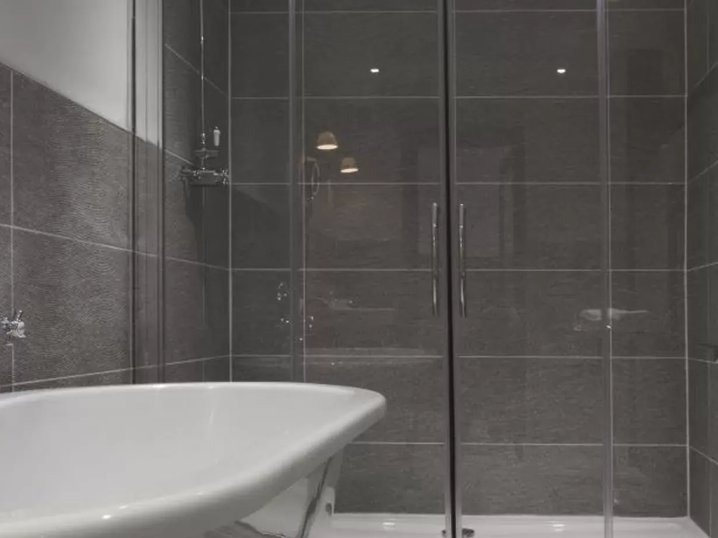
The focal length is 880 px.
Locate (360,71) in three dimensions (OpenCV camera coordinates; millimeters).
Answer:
(16, -639, 2944)

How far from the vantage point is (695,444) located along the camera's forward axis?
275 cm

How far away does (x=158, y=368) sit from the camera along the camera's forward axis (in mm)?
2807

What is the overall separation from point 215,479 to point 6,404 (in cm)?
104

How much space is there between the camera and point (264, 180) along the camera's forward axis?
296 cm

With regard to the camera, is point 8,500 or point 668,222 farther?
point 668,222

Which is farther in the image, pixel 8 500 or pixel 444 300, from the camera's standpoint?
pixel 444 300

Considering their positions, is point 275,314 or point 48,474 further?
point 275,314

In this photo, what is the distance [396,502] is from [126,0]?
71.5 inches

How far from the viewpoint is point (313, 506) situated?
1.30 metres

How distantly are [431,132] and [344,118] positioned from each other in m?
0.29

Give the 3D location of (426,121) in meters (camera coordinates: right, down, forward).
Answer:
(0.23, -0.48, 2.93)

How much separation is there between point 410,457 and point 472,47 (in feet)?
4.49

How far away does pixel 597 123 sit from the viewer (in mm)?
2861

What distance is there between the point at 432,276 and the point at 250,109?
31.9 inches

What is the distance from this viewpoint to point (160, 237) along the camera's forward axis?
2.84 metres

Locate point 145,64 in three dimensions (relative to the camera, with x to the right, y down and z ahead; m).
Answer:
(-0.65, -0.63, 2.89)

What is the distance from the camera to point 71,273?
7.81 ft

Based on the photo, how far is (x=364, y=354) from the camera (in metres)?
2.90

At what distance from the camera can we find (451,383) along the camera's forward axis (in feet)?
9.47

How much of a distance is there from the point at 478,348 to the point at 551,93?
0.87m
